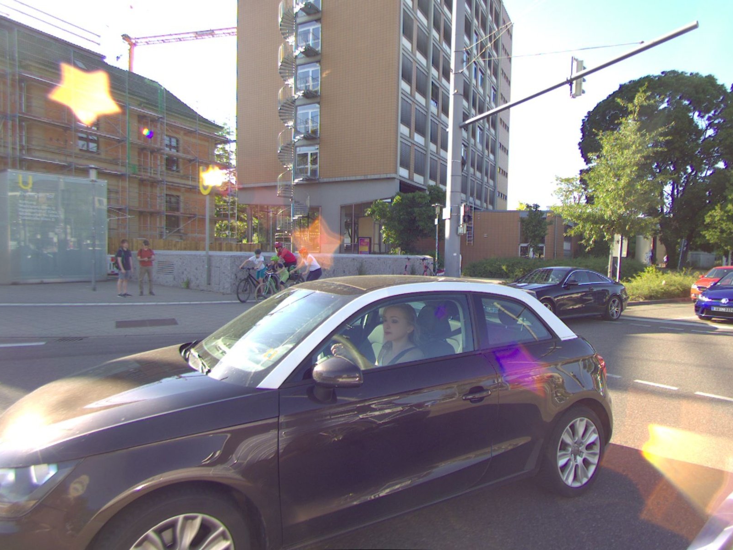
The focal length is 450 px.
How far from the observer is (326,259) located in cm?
1976

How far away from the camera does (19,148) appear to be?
24.9 metres

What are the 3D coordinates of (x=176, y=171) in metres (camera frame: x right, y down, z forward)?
(-13.80, -7.25, 33.40)

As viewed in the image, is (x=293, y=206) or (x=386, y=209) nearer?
(x=386, y=209)

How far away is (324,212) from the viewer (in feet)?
135

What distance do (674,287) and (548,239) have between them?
17713 millimetres

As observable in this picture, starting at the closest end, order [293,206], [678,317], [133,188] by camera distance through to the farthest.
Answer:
[678,317] < [133,188] < [293,206]

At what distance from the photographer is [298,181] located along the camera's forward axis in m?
42.1

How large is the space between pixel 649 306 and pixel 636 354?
925cm

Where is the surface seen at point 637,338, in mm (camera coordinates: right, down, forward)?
(5355, 1214, 8867)

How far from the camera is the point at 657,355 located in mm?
7277

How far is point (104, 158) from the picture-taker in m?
27.9

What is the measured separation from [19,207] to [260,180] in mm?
27665

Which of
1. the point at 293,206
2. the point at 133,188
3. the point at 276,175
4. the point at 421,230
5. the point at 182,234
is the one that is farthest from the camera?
the point at 276,175

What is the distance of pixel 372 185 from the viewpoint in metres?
38.7

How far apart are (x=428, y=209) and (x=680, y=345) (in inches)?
1063

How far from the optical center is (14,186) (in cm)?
1728

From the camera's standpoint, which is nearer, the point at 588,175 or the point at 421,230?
the point at 588,175

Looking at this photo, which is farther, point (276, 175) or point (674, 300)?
point (276, 175)

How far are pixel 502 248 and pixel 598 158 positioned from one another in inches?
857

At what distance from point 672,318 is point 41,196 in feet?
72.3

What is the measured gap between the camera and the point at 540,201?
31106 millimetres

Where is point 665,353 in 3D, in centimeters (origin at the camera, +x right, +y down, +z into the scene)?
(500, 125, 749)
